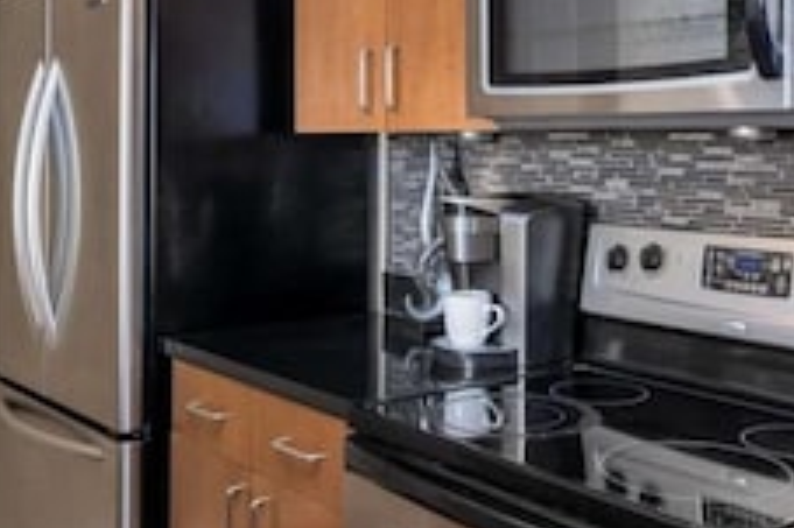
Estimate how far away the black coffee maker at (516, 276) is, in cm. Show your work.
Opposite edges: (528, 194), (528, 374)
True size ≈ 33.6 cm
Size in the image = 374 − 194 = 180 px
Focal length ≈ 1100 px
Distance from the camera = focal length × true size / size in the image = 1100 × 33.6 / 180 = 205.3 cm
